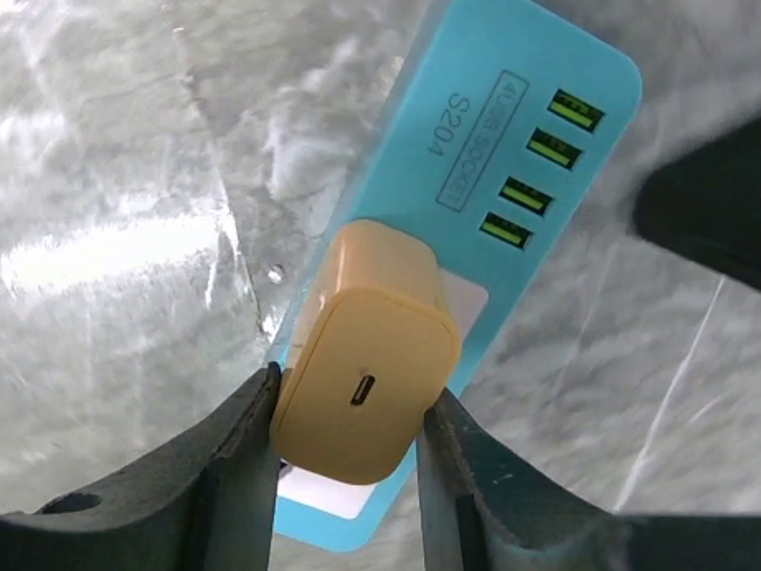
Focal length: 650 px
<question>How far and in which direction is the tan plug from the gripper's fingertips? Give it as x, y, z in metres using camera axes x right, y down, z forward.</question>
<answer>(0.003, -0.010, -0.030)</answer>
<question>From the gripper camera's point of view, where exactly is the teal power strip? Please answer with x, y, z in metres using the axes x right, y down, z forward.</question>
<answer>(0.032, -0.043, 0.143)</answer>
